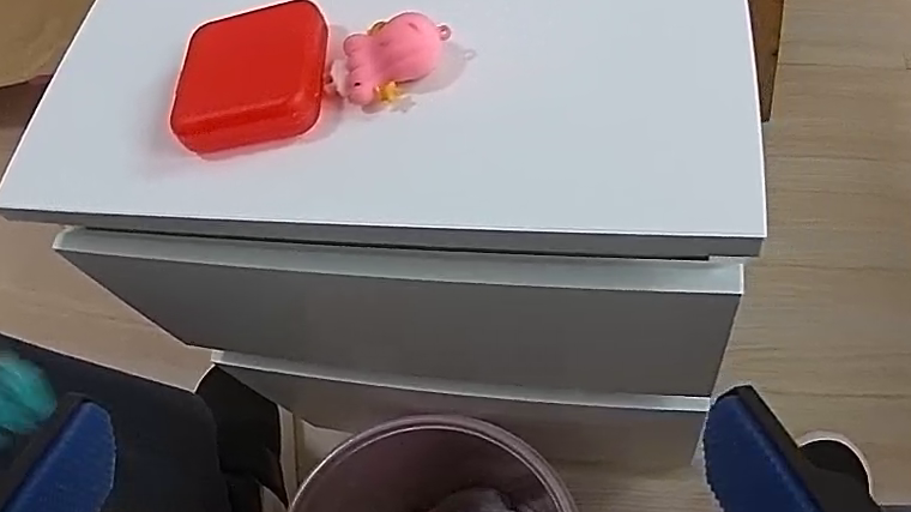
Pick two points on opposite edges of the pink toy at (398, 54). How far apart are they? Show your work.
True size ~ 4.4 cm
Opposite edges: (346, 81), (449, 29)
Size in pixels = sqrt((449 - 346)**2 + (81 - 29)**2) = 115 px
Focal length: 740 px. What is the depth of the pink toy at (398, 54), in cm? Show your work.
Distance = focal length * true size / size in pixels = 740 * 4.4 / 115 = 28.3 cm
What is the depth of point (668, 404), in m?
0.396
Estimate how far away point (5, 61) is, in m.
0.971
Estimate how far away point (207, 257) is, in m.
0.326
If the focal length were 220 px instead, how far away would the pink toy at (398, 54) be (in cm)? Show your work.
Distance = focal length * true size / size in pixels = 220 * 4.4 / 115 = 8.4 cm
